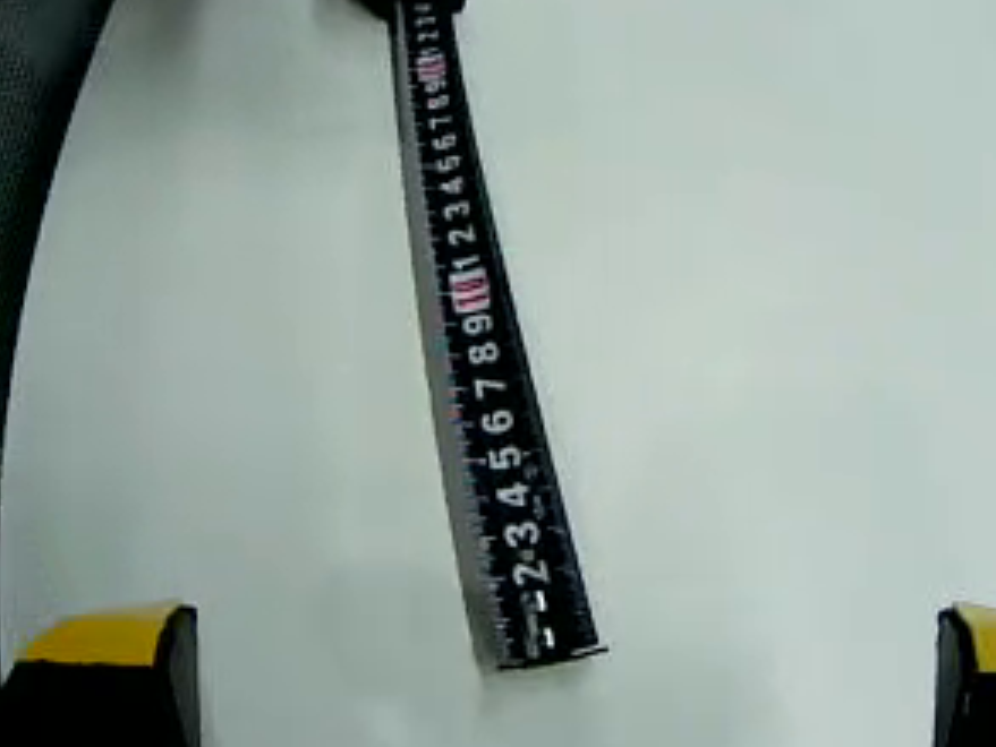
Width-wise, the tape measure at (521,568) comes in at 2.7cm.
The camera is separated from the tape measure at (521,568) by 15.6cm.
